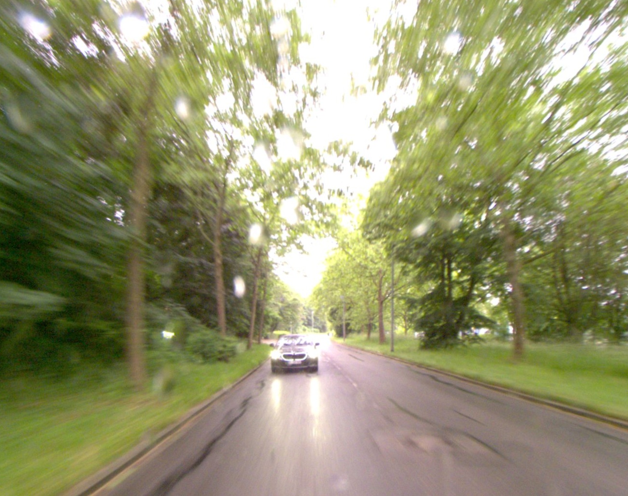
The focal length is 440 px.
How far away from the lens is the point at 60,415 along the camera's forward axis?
7.32 m

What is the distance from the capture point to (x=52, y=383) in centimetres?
1014

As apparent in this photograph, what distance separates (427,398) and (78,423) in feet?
24.7

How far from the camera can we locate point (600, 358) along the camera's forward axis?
11.5 meters

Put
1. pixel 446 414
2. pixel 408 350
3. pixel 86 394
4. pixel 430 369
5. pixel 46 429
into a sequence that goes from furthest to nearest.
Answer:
pixel 408 350 > pixel 430 369 > pixel 86 394 > pixel 446 414 > pixel 46 429

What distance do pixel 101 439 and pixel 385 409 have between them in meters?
5.49

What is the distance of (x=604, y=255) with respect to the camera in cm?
3040

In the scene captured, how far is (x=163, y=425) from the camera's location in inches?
263

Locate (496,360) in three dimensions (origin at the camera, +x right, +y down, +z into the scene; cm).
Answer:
(749, 467, 1776)

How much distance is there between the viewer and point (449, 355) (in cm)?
2170

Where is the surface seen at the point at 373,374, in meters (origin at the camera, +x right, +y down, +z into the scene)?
(2.18, 4.64, 15.66)

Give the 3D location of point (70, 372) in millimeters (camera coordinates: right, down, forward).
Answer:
(-6181, 3143, 10602)

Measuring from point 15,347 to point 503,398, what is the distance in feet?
40.4

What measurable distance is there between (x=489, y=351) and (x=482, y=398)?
9.67 meters

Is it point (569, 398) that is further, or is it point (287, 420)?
point (569, 398)

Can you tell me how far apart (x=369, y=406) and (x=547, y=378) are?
19.0ft

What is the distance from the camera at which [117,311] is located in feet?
38.2

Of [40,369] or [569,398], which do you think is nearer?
[569,398]

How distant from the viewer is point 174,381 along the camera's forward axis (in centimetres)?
1233

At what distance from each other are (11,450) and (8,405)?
2520mm

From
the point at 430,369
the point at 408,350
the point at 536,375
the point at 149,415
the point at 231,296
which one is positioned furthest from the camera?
the point at 231,296

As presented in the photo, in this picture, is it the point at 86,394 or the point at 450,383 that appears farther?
the point at 450,383

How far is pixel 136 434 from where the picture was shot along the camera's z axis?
20.5 ft
